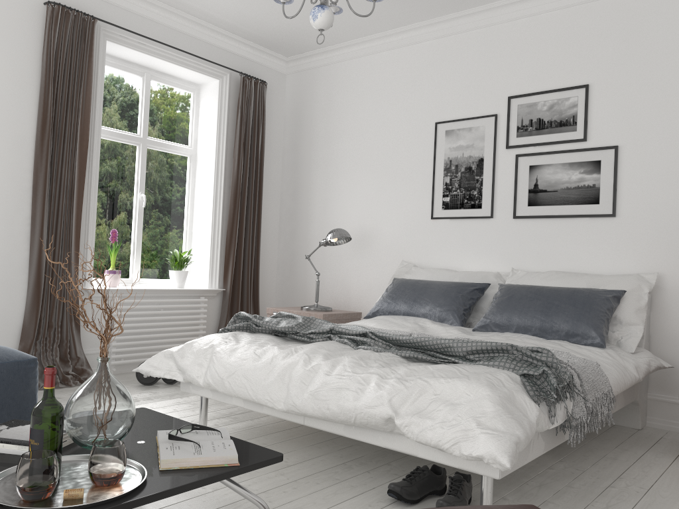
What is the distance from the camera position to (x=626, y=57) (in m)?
3.99

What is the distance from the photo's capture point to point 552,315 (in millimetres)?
3560

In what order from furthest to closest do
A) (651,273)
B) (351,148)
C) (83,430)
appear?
(351,148), (651,273), (83,430)

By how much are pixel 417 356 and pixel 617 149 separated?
7.61 ft

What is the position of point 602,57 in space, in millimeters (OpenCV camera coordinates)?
(1830, -1369, 4093)

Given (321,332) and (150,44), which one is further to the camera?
(150,44)

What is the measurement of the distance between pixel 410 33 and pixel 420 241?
1.81 m

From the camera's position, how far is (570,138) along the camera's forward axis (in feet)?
13.8

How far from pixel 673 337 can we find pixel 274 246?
11.9 feet

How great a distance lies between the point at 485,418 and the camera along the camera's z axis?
2029 mm

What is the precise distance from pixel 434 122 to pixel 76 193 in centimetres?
287

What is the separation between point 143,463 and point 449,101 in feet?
12.9

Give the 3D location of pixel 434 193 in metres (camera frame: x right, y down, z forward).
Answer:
(0.79, -0.51, 4.88)

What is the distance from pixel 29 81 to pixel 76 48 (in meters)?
0.42

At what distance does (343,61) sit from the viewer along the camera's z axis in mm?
5589

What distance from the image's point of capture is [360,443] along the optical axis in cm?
312

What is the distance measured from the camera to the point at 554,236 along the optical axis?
425 cm

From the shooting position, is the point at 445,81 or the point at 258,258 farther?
the point at 258,258

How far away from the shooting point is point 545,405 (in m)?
2.26

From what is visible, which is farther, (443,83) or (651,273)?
(443,83)

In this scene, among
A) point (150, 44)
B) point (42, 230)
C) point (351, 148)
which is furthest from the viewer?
point (351, 148)

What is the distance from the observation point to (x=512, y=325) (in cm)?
368

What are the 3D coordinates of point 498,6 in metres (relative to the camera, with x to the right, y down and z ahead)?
(1.23, -1.92, 4.54)
